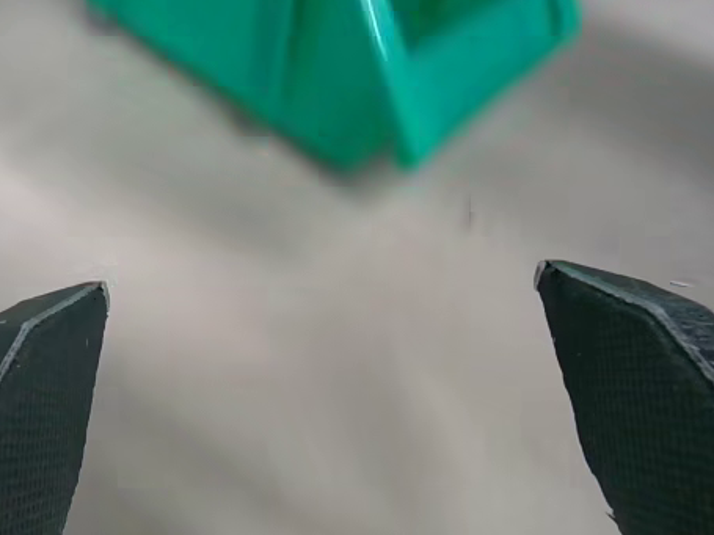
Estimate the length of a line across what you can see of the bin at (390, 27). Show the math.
Real size ~ 15.7 cm
Edge pixels: (123, 27), (576, 27)
Apparent size = 576 - 123 = 453 px
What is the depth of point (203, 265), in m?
0.182
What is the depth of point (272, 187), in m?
0.204
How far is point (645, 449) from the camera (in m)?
0.073
